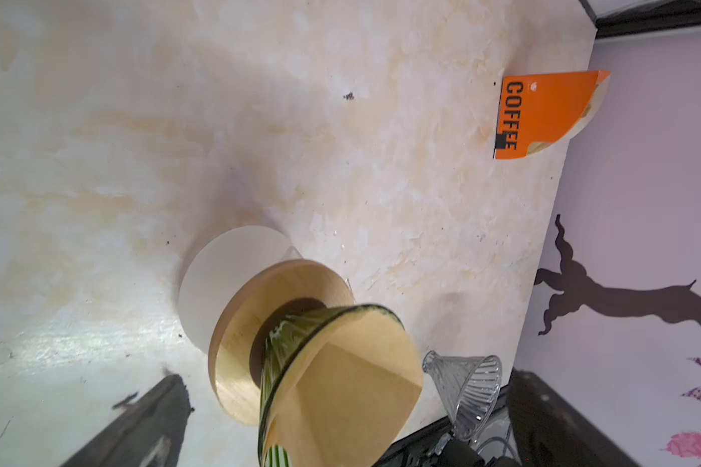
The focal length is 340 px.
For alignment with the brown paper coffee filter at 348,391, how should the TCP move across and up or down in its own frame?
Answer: You'd move 0.4 cm right and 10.1 cm down.
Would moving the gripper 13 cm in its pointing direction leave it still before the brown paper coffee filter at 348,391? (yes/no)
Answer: No
